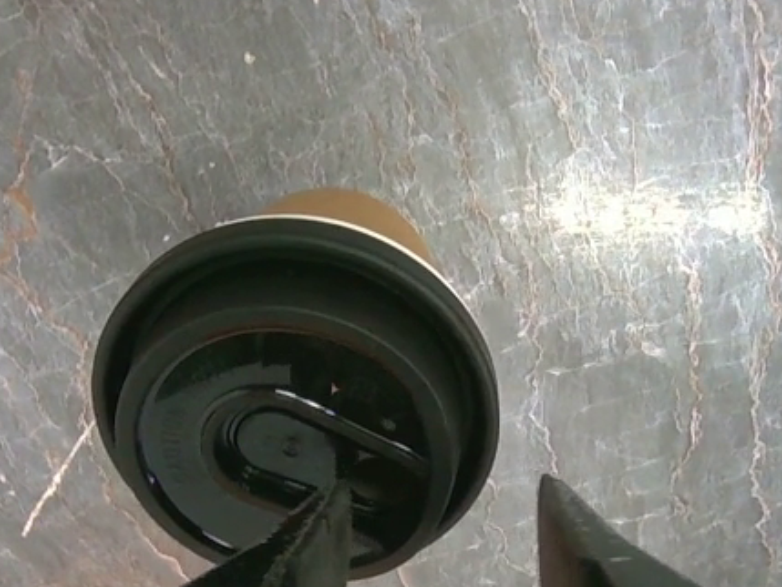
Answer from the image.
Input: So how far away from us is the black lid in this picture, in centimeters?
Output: 14.2
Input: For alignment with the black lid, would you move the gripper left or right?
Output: left
